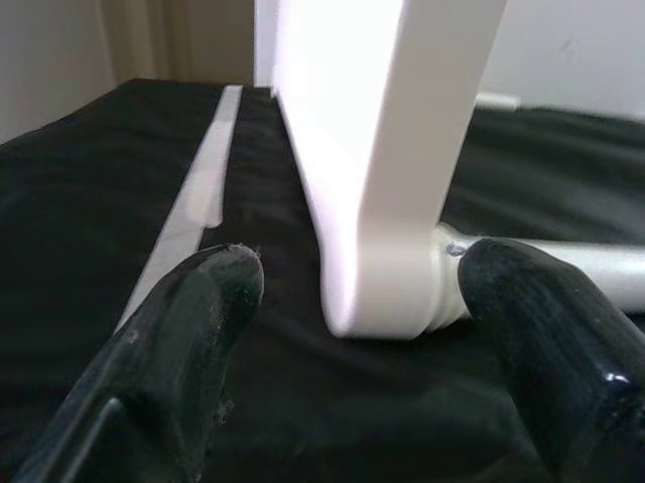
(1) What's the as-the-crow-flies distance from point 537,359 to point 213,344, in cm? Roughly is fine.
Solution: about 6 cm
(2) Point 574,326 from point 208,374, distance, in cm? Roughly is fine.
Solution: about 6 cm
(3) How far are point 575,286 and point 527,270 from each other, in cm? Roughly is fine.
Solution: about 1 cm
(4) What's the depth to point 558,283, in cm? Roughly is fine.
Solution: about 7 cm
(5) Depth of point 208,374 from the viewer, in cm? Roughly is fine.
Solution: about 7 cm
